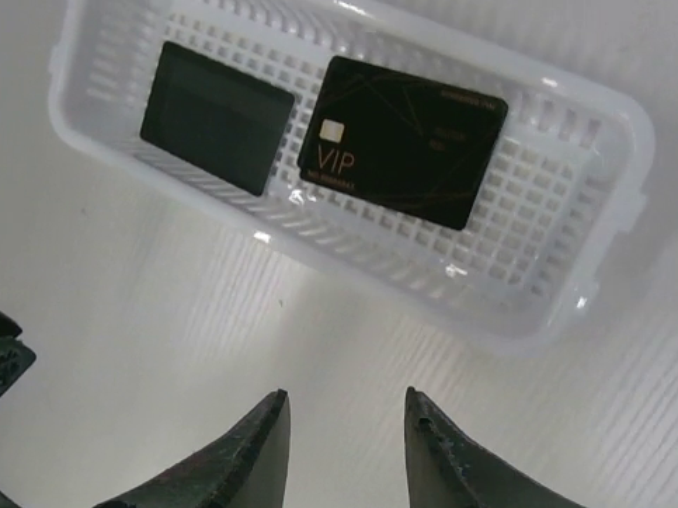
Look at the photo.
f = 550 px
Question: To put the white tray at 506,281 at the black credit card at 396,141, which way in the frame must it move? Answer with up or down.
Answer: up

Question: which way sideways does the white tray at 506,281 need to go in the picture to line up with the gripper?
Answer: left

Question: State which side of the image the black credit card should be moved toward to align with the gripper.
Answer: left

